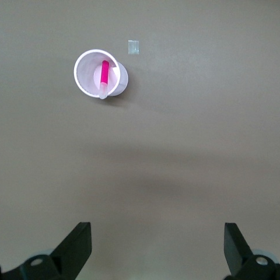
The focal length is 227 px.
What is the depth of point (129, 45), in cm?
52.0
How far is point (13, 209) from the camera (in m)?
0.60
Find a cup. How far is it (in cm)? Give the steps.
Location: (87, 79)
Edge pixels: (80, 56), (118, 94)
Size in pixels = sqrt((118 - 80)^2 + (94 - 56)^2) = 54 px
True size: about 11.2 cm
Depth = focal length * true size / size in pixels = 227 * 11.2 / 54 = 47.1 cm
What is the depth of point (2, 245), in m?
0.62
